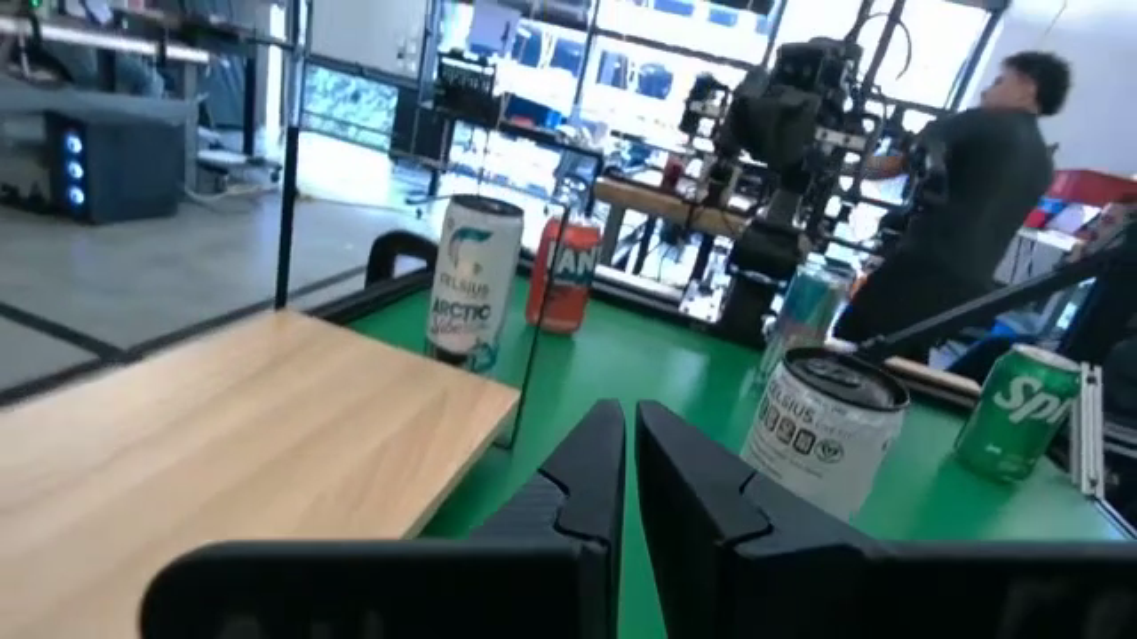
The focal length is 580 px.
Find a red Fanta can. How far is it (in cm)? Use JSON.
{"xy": [571, 263], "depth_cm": 62.5}
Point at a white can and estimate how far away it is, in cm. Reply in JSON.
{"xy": [835, 402], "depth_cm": 24.2}
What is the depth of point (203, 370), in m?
0.343
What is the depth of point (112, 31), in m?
3.281
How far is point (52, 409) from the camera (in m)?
0.282
